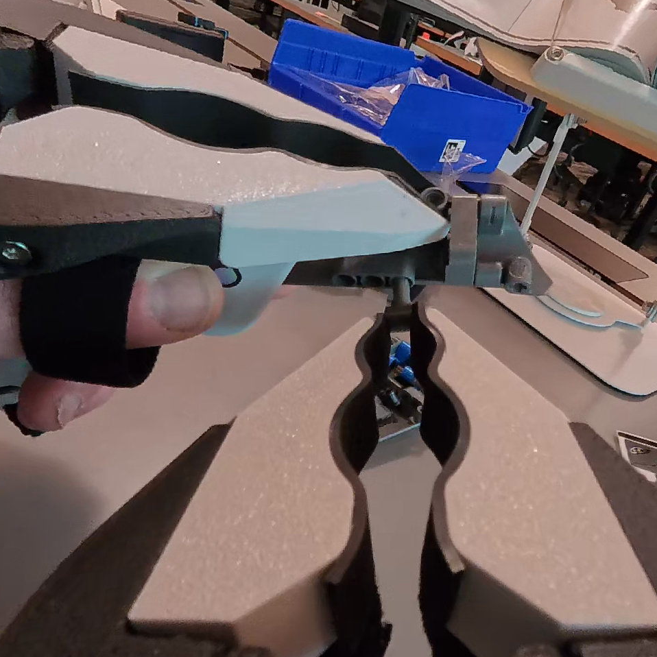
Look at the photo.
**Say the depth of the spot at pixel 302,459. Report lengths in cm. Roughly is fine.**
About 9 centimeters from the camera.

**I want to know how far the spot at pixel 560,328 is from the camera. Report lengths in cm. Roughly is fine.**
About 43 centimeters from the camera.

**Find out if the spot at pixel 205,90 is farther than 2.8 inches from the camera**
Yes

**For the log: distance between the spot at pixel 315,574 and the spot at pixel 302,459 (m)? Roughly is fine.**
~0.02 meters

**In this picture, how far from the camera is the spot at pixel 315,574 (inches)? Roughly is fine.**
3 inches.

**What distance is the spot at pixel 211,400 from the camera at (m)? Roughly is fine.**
Roughly 0.27 meters from the viewpoint.

